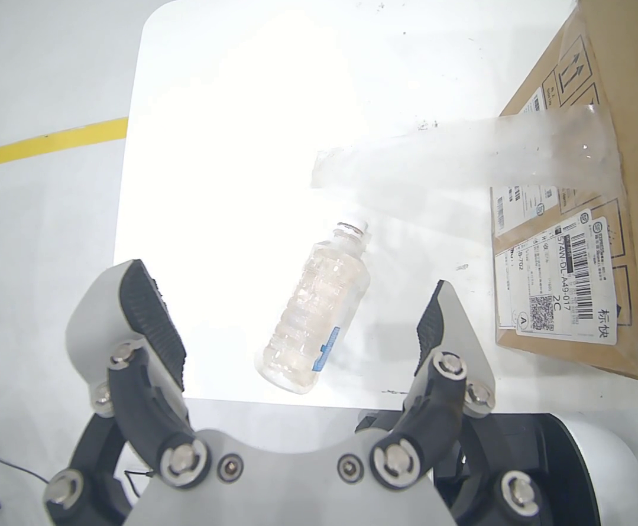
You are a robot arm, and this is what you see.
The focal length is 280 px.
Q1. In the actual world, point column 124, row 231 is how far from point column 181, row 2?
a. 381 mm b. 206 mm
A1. a.

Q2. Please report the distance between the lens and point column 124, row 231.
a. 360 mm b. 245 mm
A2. a.

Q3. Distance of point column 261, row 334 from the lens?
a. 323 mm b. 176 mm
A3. a.

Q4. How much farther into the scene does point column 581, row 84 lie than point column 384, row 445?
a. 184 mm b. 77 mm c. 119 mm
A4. c.

